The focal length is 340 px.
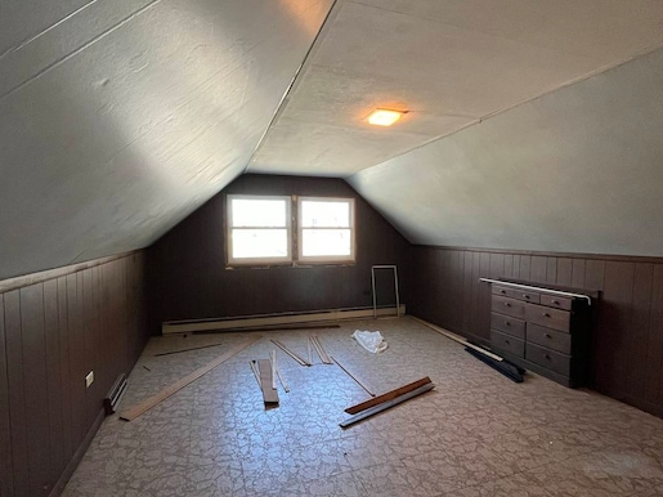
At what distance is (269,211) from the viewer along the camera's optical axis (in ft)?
16.8

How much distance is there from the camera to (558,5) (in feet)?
4.54

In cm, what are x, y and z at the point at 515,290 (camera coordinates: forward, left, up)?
(374, -196, -46)

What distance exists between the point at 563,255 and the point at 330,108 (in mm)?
2725

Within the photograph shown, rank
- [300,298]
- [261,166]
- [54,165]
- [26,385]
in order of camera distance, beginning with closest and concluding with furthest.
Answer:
[54,165], [26,385], [261,166], [300,298]

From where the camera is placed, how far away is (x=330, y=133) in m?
3.03

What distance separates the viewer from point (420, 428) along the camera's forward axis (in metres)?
2.43

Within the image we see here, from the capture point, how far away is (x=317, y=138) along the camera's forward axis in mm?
3178

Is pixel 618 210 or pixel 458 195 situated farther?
pixel 458 195

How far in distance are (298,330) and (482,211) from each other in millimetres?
2878

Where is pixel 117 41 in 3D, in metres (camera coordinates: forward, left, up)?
(0.76, 0.49, 0.47)

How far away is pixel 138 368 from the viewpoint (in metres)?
3.34

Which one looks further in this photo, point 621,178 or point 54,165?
point 621,178

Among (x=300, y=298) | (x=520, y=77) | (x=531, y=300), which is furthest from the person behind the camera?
(x=300, y=298)

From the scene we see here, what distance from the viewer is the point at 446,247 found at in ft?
16.8

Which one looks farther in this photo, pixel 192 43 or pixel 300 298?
pixel 300 298

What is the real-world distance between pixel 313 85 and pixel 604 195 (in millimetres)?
2239

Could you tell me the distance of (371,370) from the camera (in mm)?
3481

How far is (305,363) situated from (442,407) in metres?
1.46

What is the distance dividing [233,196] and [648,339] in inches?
185

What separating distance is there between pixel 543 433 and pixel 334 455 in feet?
4.90

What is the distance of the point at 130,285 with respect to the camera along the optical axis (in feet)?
11.3

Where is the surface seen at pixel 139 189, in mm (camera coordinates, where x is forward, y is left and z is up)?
(1844, 1088, 328)
